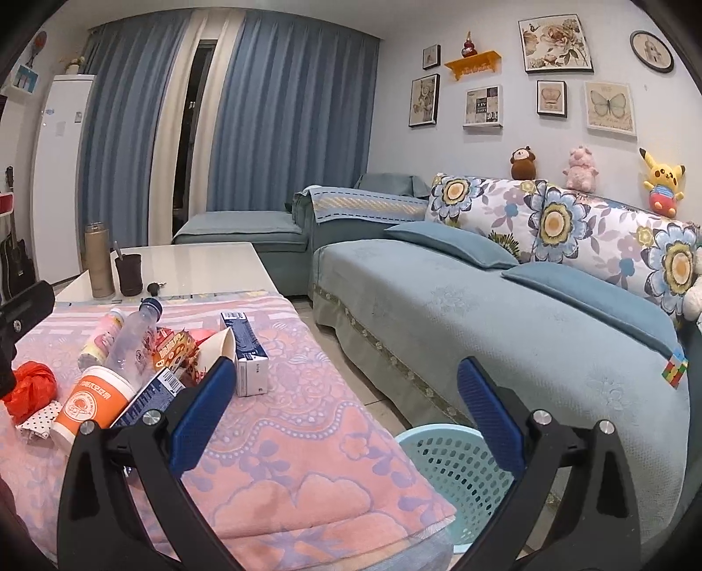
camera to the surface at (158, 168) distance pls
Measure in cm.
168.0 centimetres
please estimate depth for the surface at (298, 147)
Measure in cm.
218.3 centimetres
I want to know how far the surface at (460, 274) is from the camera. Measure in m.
0.799 metres
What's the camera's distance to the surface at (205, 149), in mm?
1843 millimetres
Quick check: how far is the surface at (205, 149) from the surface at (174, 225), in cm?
73.5 centimetres
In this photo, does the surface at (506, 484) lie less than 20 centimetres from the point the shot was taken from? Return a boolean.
False
